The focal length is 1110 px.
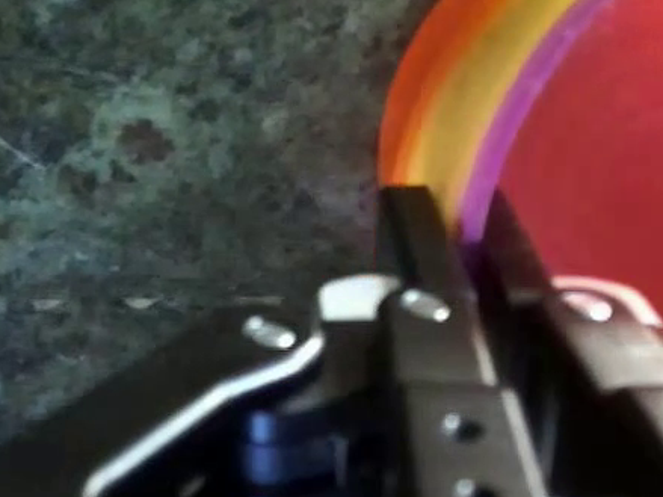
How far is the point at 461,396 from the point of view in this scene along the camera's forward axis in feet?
0.346

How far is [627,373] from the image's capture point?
0.115 metres

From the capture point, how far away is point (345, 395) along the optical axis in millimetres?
123

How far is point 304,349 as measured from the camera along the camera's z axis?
4.76 inches

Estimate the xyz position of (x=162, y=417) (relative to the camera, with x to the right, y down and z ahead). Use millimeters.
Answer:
(-16, 16, 106)

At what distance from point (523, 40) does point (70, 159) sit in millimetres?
104

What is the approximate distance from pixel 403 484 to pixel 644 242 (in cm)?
14.5

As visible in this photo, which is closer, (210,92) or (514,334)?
(514,334)

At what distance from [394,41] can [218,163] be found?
4.5cm

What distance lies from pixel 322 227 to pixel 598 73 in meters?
0.068

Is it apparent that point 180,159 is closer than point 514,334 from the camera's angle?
No

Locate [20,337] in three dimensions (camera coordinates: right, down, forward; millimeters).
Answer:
(-67, 19, 236)

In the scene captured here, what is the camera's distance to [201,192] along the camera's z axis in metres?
0.233

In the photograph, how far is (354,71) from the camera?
23.0cm

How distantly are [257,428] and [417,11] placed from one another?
0.134 m

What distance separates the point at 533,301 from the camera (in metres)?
0.135

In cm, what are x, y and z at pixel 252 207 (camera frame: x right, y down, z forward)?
(-1.7, -0.9, 23.7)

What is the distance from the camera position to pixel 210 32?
220mm

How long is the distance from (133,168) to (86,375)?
49mm

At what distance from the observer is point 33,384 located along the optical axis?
241 millimetres
